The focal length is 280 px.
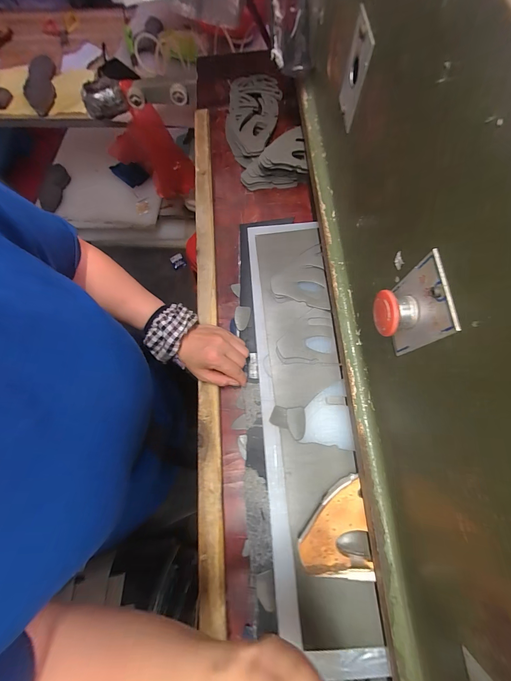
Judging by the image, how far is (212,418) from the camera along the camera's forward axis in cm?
42.6

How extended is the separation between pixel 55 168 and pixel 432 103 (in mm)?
1603

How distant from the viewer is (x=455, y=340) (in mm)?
184

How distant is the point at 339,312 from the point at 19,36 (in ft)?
4.845

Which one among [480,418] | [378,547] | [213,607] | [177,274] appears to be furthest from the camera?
[177,274]

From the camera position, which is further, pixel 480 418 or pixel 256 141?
pixel 256 141

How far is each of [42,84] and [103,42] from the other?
252 millimetres

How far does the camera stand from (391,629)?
29.6cm

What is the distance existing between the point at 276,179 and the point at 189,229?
94.8 cm

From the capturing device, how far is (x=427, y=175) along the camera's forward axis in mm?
200

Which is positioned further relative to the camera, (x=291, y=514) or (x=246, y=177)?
(x=246, y=177)

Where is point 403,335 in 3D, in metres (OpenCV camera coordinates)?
(0.130, -0.005, 0.243)

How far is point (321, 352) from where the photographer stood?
41.8cm

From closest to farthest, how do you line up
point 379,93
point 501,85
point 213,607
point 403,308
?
point 501,85 < point 403,308 < point 379,93 < point 213,607

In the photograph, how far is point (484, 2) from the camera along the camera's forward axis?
0.132 meters

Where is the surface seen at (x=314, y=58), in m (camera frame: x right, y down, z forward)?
(0.099, -0.480, 0.440)

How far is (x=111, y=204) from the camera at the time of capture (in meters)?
1.305

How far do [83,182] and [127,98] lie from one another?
0.798 metres

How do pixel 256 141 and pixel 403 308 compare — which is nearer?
pixel 403 308

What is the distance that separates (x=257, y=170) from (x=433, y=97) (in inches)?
16.32

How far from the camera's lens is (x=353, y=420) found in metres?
0.350

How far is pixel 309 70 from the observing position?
0.436 m

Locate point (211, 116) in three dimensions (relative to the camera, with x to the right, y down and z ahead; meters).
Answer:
(-0.099, -0.510, 0.600)
